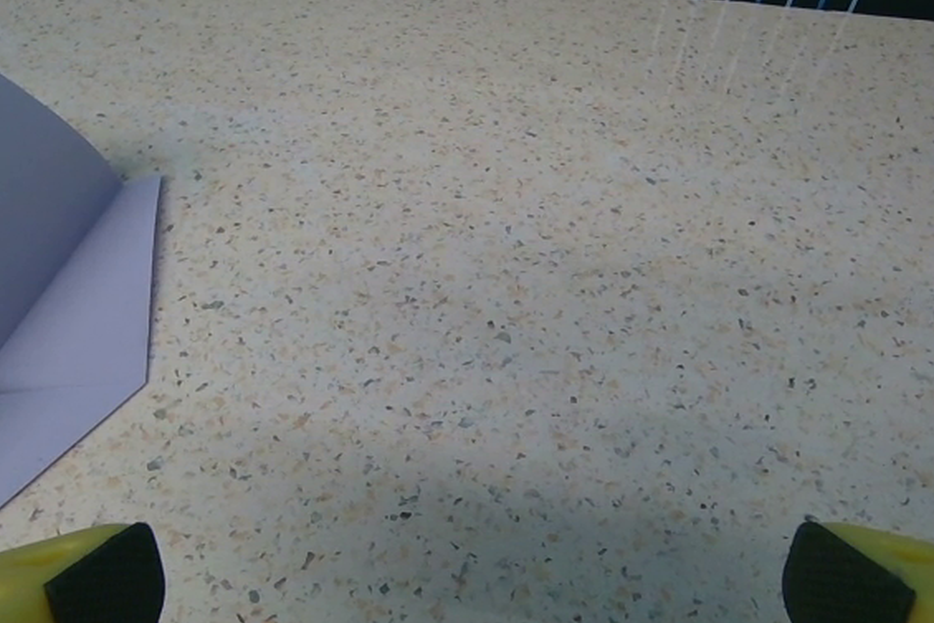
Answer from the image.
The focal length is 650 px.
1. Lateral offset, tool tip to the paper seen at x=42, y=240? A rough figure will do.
6in to the left.
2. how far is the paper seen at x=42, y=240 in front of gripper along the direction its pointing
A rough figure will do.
6in.
